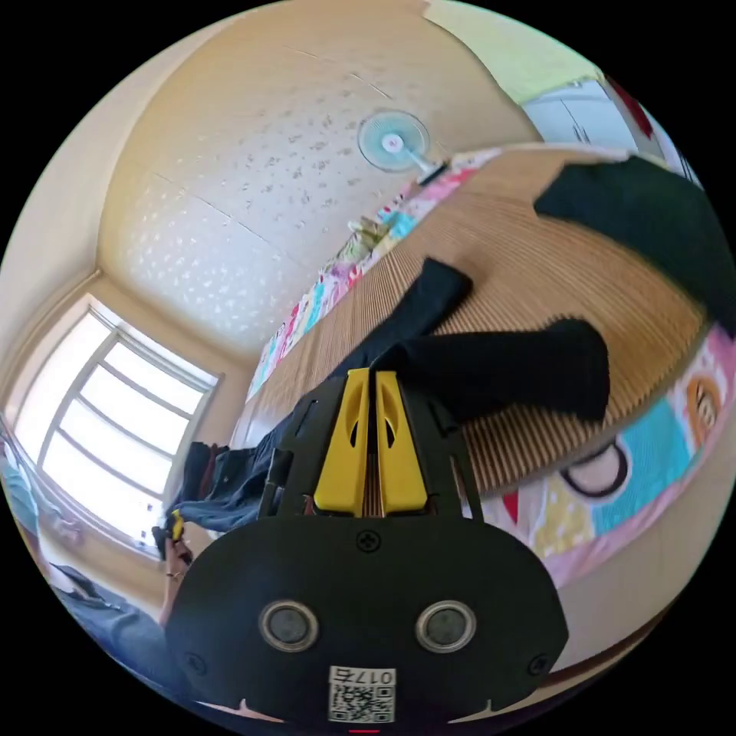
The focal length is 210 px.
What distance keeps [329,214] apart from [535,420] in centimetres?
141.0

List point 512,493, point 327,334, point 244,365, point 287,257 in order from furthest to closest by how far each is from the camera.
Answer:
point 244,365
point 287,257
point 327,334
point 512,493

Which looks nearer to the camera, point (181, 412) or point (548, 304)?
point (548, 304)

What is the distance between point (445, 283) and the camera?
11.43 inches

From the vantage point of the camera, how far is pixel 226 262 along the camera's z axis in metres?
1.191

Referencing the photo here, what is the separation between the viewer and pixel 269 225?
1.063 meters

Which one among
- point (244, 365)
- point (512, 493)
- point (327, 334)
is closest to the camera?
point (512, 493)

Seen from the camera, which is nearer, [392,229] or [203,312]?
[392,229]

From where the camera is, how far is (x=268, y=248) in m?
1.172

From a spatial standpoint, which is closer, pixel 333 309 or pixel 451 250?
pixel 451 250

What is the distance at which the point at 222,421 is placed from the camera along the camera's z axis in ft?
4.996

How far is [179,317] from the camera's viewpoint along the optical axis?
1.448m

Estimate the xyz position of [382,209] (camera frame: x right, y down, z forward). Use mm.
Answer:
(83, -967, 1023)

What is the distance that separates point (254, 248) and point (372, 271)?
104.3 centimetres

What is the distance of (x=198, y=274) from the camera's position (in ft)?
3.984

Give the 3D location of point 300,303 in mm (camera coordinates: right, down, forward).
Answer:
(-470, -504, 1397)

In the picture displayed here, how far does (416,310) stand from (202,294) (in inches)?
71.19

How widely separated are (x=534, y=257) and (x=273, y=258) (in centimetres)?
147.8

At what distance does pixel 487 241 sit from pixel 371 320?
0.297 m

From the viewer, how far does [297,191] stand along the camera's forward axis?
93.3cm

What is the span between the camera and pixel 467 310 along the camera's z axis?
10.88 inches

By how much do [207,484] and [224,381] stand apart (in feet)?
4.250

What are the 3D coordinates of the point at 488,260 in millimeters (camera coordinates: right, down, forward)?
(189, -183, 278)
